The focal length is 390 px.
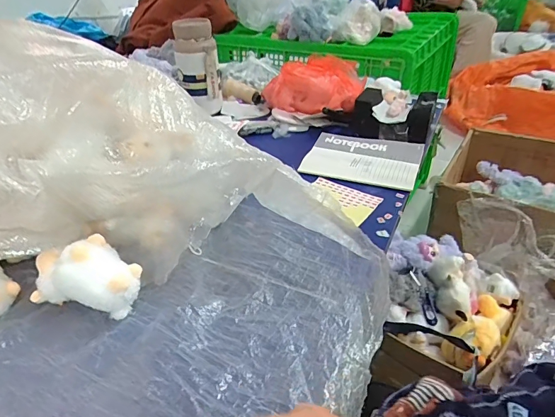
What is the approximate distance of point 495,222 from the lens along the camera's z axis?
2.615ft

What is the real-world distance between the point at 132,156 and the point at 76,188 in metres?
0.077

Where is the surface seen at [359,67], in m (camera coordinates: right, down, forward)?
(0.207, -0.356, 0.998)

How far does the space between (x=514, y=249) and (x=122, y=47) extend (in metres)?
1.240

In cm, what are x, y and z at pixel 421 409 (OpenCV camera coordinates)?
(10.7, 14.9, 29.3)

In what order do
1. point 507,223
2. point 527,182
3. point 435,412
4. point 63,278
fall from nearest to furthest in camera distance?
point 435,412 → point 63,278 → point 507,223 → point 527,182

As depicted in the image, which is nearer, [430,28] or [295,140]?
[295,140]

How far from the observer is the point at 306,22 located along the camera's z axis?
1.028 meters

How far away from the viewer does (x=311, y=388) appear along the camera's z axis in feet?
1.205

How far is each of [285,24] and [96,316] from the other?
95.0cm

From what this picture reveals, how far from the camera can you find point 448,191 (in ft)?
3.765

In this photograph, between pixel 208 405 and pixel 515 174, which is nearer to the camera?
pixel 208 405

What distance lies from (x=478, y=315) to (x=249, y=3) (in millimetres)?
1050

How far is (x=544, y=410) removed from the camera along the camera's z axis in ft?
1.010

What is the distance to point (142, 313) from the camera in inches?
17.53

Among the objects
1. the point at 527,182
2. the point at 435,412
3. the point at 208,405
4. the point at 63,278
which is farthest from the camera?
the point at 527,182

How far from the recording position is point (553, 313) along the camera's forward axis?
92.1cm

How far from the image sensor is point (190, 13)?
119.6 cm

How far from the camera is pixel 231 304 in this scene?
451 mm

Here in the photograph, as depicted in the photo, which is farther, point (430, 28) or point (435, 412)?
point (430, 28)

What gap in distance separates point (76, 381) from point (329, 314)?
26.1 cm

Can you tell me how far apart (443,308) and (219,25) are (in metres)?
1.034

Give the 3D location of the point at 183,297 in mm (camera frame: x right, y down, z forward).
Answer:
(-108, 102, 452)
